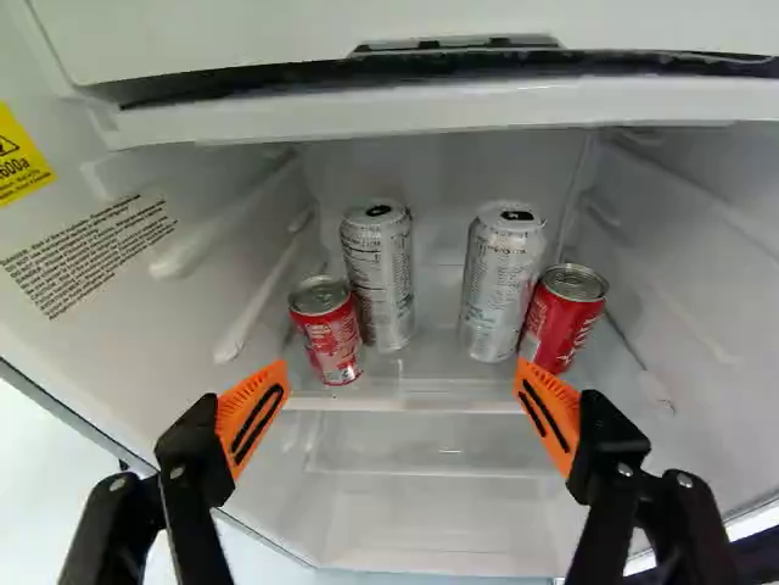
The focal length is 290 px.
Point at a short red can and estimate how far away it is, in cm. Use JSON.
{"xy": [326, 333], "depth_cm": 25.4}
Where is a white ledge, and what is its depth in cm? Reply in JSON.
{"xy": [426, 102], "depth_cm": 12.9}
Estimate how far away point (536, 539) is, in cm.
49.4
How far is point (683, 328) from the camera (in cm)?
25.6
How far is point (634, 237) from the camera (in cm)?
30.8
